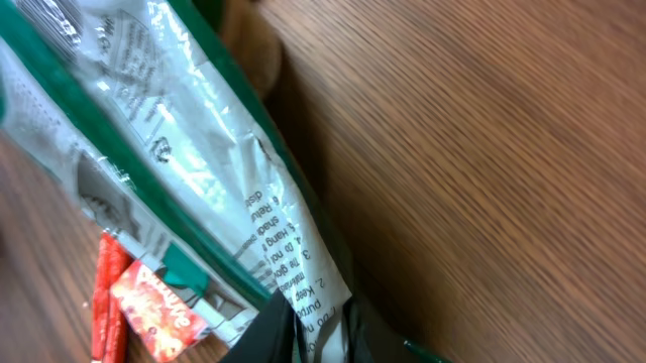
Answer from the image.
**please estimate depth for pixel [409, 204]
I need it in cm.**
Roughly 16.7 centimeters.

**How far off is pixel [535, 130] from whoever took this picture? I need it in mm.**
About 152 millimeters from the camera.

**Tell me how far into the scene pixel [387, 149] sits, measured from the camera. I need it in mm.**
Estimated at 172 millimeters.

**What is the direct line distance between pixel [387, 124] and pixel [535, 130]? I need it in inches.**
I'd say 2.7 inches.

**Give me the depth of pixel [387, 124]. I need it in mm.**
It's about 173 millimeters away.

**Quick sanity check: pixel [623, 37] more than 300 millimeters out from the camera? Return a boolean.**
false

